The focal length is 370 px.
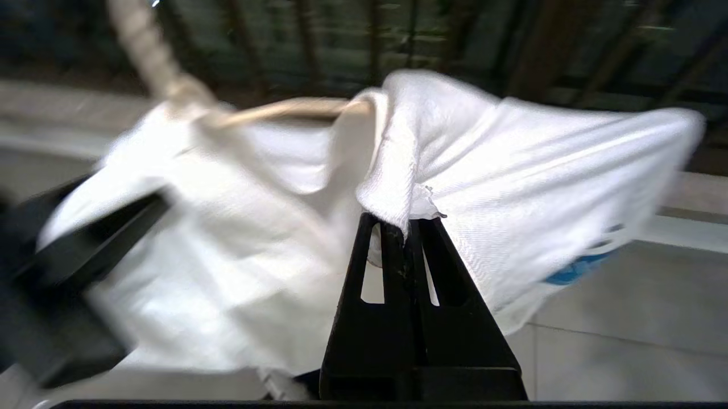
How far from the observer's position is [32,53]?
2.905ft

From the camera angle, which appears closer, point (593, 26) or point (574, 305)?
point (593, 26)

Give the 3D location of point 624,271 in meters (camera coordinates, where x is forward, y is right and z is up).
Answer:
(0.906, 0.646, -0.164)

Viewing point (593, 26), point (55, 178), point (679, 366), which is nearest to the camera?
point (593, 26)

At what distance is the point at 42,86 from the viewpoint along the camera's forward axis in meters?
0.933

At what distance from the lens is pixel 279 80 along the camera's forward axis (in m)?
0.825

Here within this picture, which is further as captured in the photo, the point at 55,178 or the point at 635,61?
the point at 55,178

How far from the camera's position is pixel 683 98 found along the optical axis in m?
0.642

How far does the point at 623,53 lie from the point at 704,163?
0.303 metres

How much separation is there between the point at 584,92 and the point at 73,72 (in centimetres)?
116.6

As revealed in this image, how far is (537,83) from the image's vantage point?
678 mm

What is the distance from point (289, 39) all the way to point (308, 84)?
0.390 feet

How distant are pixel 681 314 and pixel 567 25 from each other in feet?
2.446

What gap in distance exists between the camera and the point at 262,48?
2.441 feet

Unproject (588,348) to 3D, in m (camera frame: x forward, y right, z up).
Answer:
(0.849, 0.520, -0.334)

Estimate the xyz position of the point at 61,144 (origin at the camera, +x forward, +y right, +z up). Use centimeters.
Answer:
(106.0, -88.4, 18.0)

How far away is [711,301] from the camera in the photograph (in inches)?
33.90

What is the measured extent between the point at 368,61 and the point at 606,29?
16.03 inches

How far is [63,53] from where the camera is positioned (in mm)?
867

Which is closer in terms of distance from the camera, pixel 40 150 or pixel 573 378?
pixel 573 378

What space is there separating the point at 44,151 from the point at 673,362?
1823 millimetres

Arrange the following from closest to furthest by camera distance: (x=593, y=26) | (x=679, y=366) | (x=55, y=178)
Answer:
1. (x=593, y=26)
2. (x=679, y=366)
3. (x=55, y=178)

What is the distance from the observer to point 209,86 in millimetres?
863
